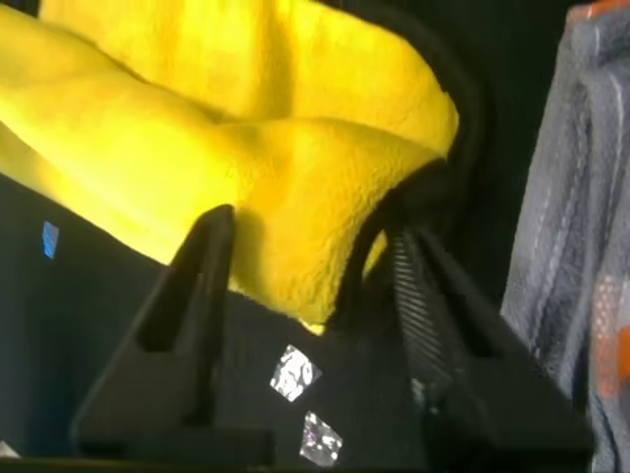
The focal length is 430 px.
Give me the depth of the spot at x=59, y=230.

27.5 centimetres.

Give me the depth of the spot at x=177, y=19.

19.0 centimetres.

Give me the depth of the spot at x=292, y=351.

21.0 centimetres.

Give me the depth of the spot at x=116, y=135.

15.9 centimetres.

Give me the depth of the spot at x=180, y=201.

14.6 centimetres.

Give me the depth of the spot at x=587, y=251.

11.7 centimetres.

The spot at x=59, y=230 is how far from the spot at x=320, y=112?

21.0 centimetres.

